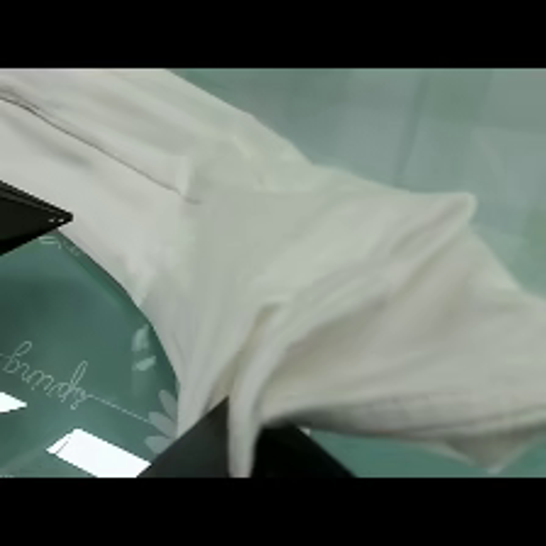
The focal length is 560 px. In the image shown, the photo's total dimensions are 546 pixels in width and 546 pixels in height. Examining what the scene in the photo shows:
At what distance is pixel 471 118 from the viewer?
310 mm

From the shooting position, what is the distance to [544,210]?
298 mm

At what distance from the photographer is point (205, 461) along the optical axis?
14.0cm

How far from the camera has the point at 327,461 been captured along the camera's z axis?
14.1cm

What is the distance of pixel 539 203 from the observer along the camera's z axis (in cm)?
29.8

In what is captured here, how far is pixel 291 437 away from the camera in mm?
156

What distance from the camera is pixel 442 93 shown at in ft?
1.032

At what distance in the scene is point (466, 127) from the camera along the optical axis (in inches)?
12.27
